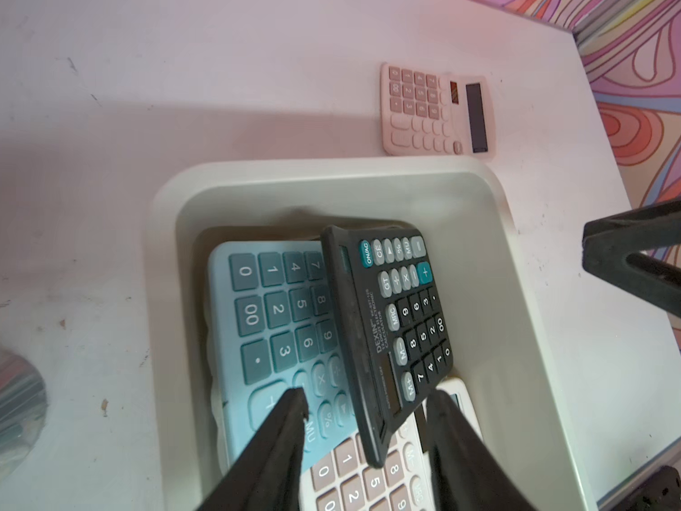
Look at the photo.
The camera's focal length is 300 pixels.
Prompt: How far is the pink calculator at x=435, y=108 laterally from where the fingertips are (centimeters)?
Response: 9.2 centimeters to the right

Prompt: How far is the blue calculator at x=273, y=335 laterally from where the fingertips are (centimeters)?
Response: 4.9 centimeters to the left

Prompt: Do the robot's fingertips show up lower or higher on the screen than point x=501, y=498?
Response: higher

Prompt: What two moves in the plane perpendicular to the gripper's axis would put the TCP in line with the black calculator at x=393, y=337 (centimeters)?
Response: 2.0 centimeters to the right / 5.7 centimeters down

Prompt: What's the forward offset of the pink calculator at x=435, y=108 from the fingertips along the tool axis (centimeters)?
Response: ~34.5 centimeters

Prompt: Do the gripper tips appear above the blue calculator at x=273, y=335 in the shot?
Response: no

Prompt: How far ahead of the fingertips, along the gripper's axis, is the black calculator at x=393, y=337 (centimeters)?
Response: ~8.6 centimeters

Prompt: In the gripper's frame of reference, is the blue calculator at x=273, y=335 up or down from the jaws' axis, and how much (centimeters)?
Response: 3.3 centimeters down

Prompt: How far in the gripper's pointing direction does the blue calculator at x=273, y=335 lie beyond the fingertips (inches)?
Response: ~2.5 inches

